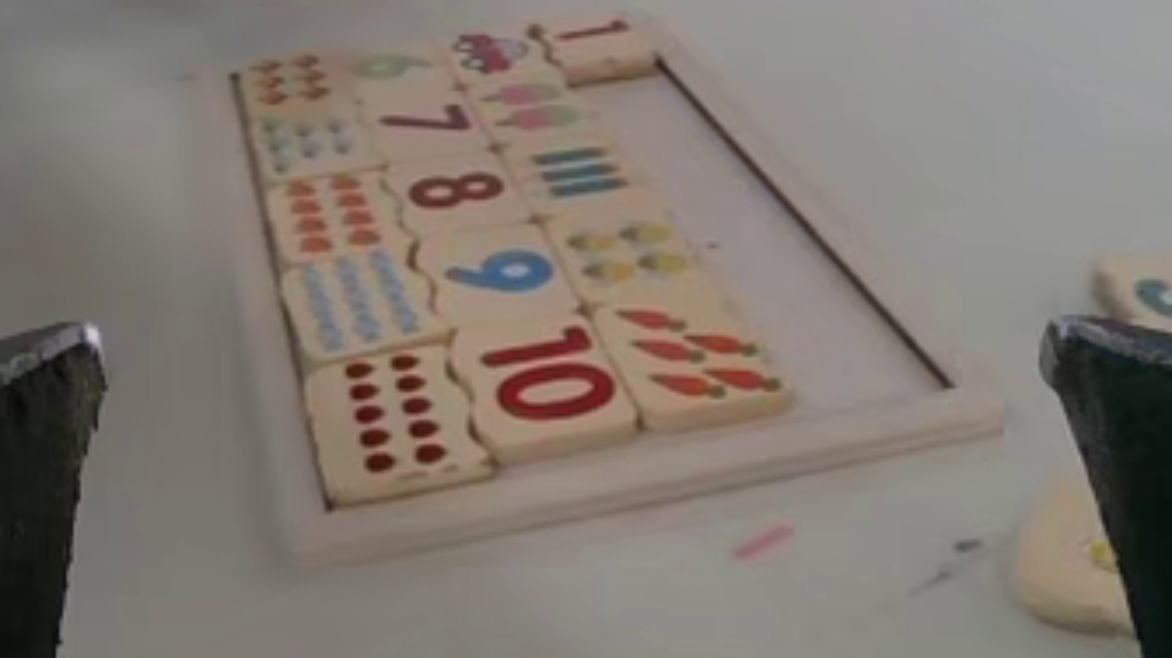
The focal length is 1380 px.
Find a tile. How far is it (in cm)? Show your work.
Location: (551, 393)
Edges: (475, 399), (616, 376)
Apparent span = √((616 − 475)² + (399 − 376)²) = 143 px
Physical span ≈ 2.6 cm
Distance = focal length × physical span / apparent span = 1380 × 2.6 / 143 = 25.1 cm
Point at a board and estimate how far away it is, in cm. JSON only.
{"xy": [673, 323], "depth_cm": 26.1}
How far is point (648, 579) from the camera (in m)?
0.21
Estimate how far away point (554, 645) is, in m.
0.20
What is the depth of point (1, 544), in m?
0.08
